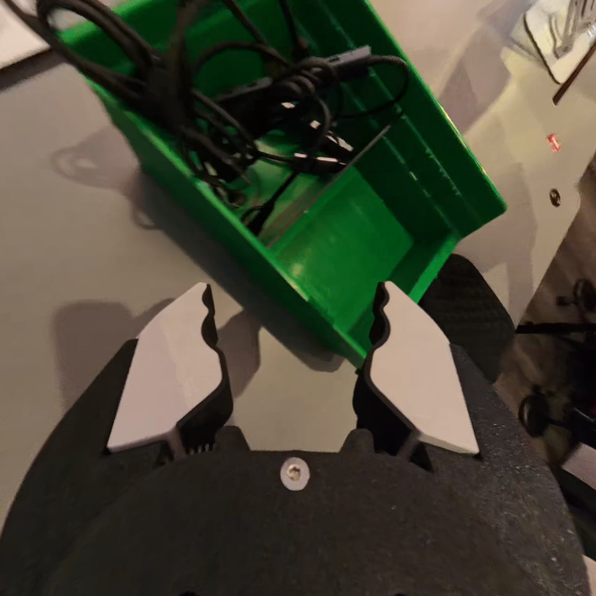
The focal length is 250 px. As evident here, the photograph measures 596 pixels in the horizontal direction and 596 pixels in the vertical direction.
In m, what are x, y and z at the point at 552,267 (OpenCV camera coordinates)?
(1.705, -0.207, 1.676)

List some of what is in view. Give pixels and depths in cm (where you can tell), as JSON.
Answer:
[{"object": "green bin", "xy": [354, 258], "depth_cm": 29.6}, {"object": "pale table", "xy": [64, 225], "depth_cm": 20.0}, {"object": "thin divider", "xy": [297, 210], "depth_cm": 27.4}, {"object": "usb-c cables", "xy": [258, 106]}]

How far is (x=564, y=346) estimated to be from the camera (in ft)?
5.388

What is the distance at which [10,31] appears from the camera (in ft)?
0.636

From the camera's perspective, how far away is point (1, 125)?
0.191 m

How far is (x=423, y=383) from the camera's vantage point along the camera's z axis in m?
0.072

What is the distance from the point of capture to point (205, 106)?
0.494ft

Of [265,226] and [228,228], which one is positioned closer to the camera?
[228,228]

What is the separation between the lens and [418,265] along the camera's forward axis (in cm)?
28.0

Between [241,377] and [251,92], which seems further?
[241,377]

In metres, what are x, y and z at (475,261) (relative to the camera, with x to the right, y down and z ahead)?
(0.263, -0.054, 0.371)

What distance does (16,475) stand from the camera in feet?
0.587

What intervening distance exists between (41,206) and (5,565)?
0.807 feet

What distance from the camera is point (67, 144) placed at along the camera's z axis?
205 millimetres

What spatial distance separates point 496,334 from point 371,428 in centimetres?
37.7

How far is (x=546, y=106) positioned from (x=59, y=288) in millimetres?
888

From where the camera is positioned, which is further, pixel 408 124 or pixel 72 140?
pixel 408 124

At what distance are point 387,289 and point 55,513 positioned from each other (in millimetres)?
120
